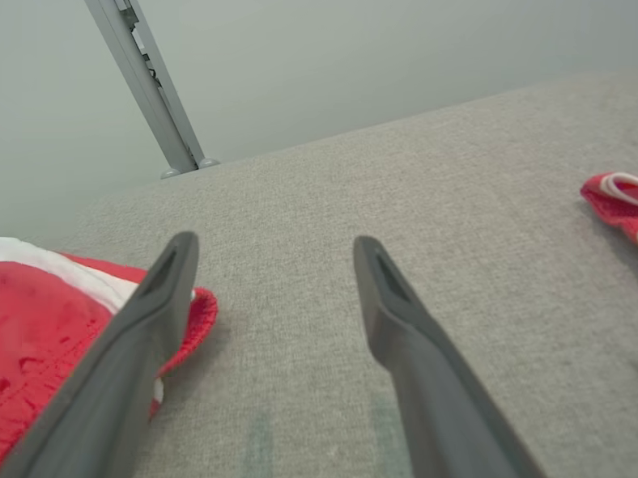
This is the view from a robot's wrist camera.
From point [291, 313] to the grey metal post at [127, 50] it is 52 centimeters.
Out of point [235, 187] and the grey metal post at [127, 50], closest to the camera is point [235, 187].
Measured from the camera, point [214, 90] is 58 centimeters away.
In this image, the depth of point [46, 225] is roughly 34 centimeters.
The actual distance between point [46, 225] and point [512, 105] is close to 41 centimeters.
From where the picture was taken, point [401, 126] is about 34 centimeters away.
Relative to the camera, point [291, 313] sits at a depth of 19 centimeters.
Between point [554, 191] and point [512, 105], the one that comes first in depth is point [554, 191].
